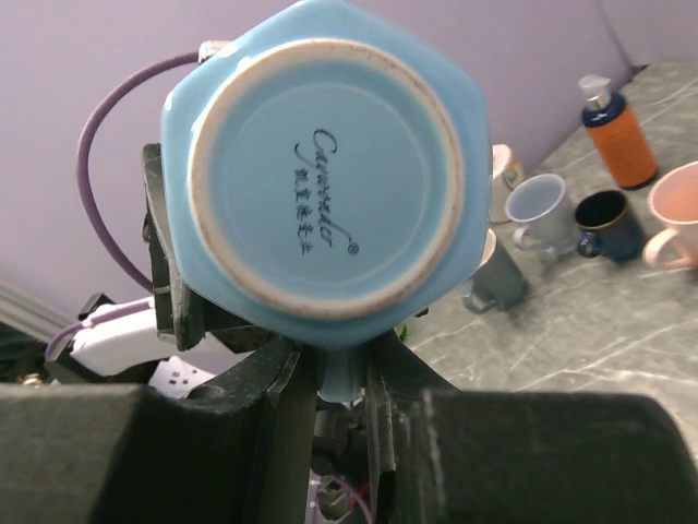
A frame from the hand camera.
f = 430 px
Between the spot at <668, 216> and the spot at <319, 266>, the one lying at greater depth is the spot at <668, 216>.
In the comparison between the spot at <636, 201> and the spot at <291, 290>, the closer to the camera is the spot at <291, 290>.
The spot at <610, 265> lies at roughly 22.1 in from the camera.
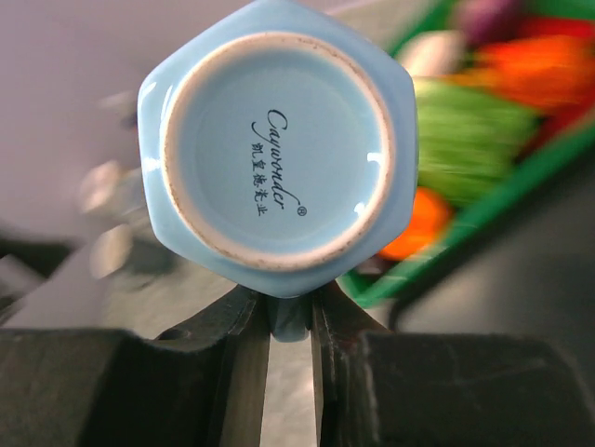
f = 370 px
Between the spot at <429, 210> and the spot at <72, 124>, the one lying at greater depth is the spot at <72, 124>.
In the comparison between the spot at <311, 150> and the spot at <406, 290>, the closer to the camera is the spot at <311, 150>.
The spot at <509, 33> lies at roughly 15.4 in from the camera.
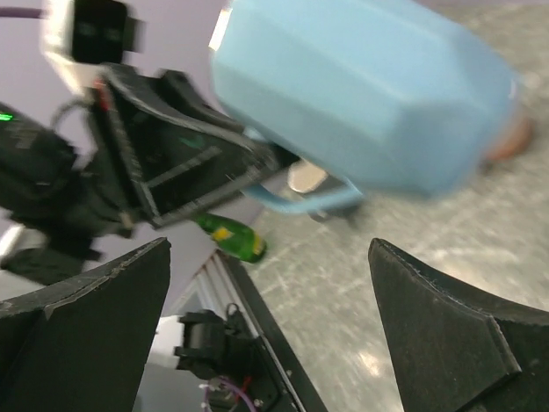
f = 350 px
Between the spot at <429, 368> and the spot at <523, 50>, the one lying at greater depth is the spot at <523, 50>.
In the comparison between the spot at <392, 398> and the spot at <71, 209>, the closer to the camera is the spot at <71, 209>.
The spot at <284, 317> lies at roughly 23.6 in from the camera.
